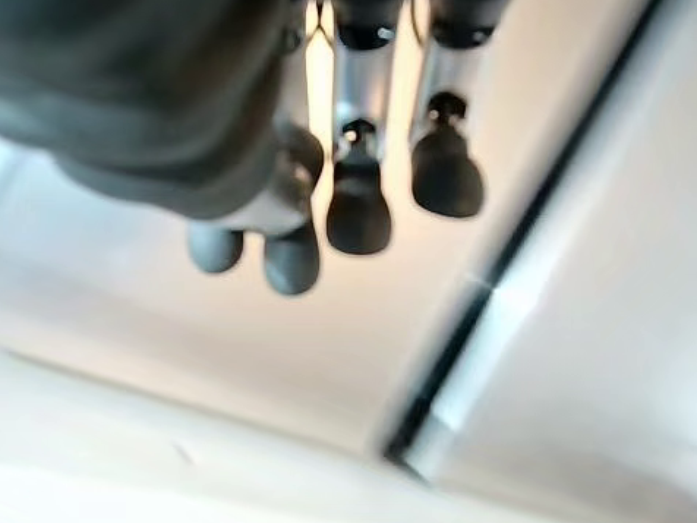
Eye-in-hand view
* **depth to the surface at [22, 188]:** 194 millimeters
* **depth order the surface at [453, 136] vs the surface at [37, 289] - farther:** The surface at [37, 289]
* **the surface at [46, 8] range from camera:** 37 millimeters
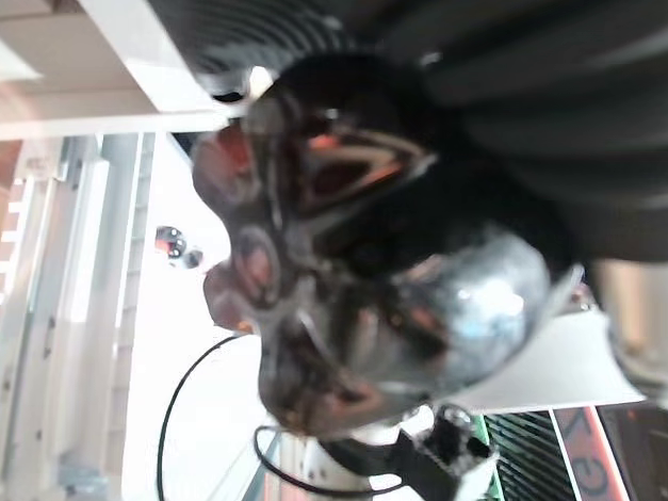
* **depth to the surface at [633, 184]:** 52 millimeters
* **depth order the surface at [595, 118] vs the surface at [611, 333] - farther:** The surface at [611, 333]
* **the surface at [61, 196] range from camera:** 318 millimeters
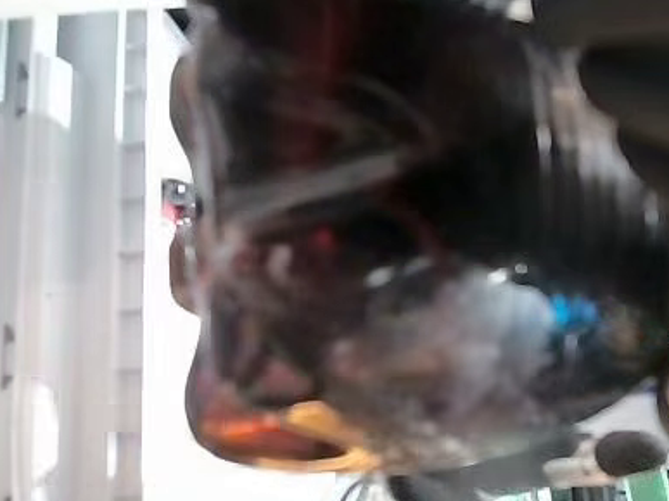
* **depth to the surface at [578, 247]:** 91 millimeters
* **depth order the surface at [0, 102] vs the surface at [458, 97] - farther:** The surface at [0, 102]
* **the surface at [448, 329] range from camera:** 91 millimeters
